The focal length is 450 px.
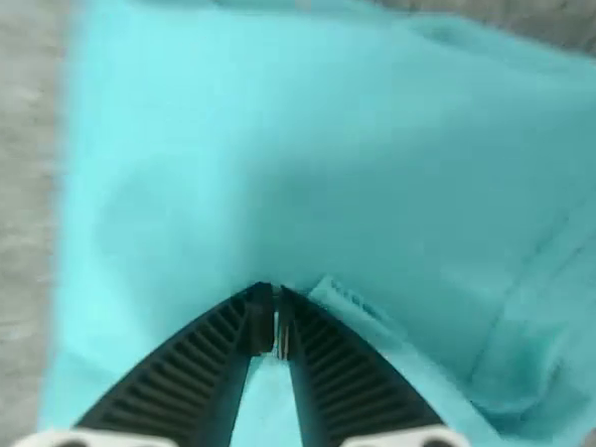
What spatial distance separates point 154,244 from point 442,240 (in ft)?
0.273

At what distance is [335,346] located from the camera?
0.106 m

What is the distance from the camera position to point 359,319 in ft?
0.434

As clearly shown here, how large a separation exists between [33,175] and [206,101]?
60mm

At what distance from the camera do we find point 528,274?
130mm

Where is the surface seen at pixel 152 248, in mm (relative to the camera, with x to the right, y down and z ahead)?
(-43, 7, 135)

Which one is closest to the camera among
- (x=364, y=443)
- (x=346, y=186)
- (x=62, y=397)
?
(x=364, y=443)

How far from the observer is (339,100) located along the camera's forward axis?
0.388ft

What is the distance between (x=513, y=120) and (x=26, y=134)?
13.6 centimetres

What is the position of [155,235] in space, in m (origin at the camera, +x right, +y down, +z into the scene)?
(-0.042, 0.003, 0.134)

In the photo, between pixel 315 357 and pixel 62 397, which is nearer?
pixel 315 357

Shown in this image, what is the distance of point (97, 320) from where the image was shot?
145 millimetres

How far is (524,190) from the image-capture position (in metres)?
0.121

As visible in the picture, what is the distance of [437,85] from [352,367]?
0.071 meters

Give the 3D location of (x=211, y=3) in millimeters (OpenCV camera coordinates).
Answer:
(-22, -57, 118)

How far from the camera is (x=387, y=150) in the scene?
4.69 inches

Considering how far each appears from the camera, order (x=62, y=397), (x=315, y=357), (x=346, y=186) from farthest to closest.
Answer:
(x=62, y=397) > (x=346, y=186) > (x=315, y=357)

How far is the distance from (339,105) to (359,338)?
2.34 inches

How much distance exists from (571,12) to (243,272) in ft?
0.373

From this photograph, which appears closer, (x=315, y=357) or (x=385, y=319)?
(x=315, y=357)

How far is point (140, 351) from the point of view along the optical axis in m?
0.148

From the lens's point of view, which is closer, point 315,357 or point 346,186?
point 315,357

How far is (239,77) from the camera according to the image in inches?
4.80
